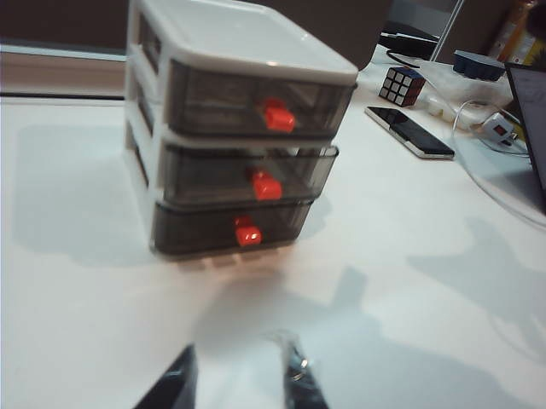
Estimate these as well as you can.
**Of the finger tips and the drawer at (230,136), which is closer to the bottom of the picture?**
The finger tips

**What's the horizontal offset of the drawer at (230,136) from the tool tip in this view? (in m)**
Left 0.025m

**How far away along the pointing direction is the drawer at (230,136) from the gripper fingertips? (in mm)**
178mm

